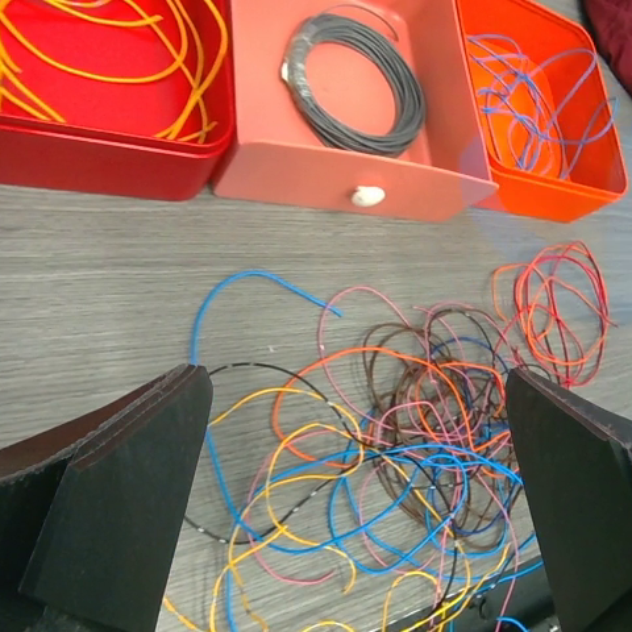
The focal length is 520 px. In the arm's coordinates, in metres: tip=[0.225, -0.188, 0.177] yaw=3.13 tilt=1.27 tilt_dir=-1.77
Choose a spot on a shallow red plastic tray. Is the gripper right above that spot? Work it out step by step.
Shallow red plastic tray: at (105, 150)
Where the gripper would land: (204, 438)
Gap right in the image: about -0.073 m
Gap up in the image: about 0.124 m
Image right, in the arm's axes = (cos(yaw), sin(yaw)) = (cos(3.13), sin(3.13)) = (-1.000, 0.012)
Image up, in the arm's axes = (-sin(yaw), cos(yaw)) = (-0.012, -1.000)
Move = gap right * image right + gap up * image up = -0.073 * (-1.000, 0.012) + 0.124 * (-0.012, -1.000) = (0.072, -0.125) m
Goal = tip + move = (0.225, -0.188) + (0.072, -0.125) = (0.297, -0.313) m
Length of the move = sqrt(0.072^2 + (-0.125)^2) = 0.144 m
Lined up (within 0.02 m)? 0.144 >= 0.02, so no
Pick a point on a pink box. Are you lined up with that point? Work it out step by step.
Pink box: at (278, 163)
Where the gripper would land: (204, 438)
Gap right in the image: about 0.011 m
Gap up in the image: about 0.147 m
Image right, in the arm's axes = (cos(yaw), sin(yaw)) = (cos(3.13), sin(3.13)) = (-1.000, 0.012)
Image up, in the arm's axes = (-sin(yaw), cos(yaw)) = (-0.012, -1.000)
Move = gap right * image right + gap up * image up = 0.011 * (-1.000, 0.012) + 0.147 * (-0.012, -1.000) = (-0.013, -0.147) m
Goal = tip + move = (0.225, -0.188) + (-0.013, -0.147) = (0.212, -0.335) m
Length of the move = sqrt((-0.013)^2 + (-0.147)^2) = 0.148 m
Lined up (within 0.02 m)? 0.148 >= 0.02, so no
